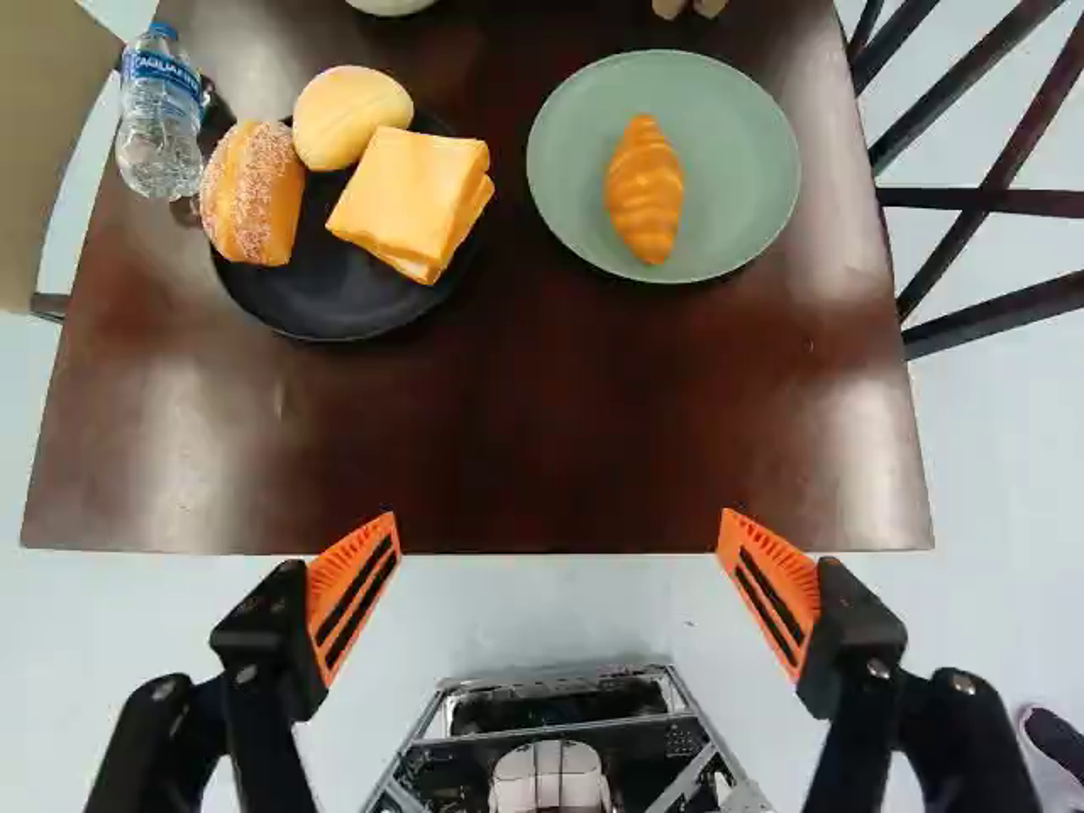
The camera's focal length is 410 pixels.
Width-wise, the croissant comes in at 70 millimetres.
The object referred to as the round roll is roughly 107 millimetres long.
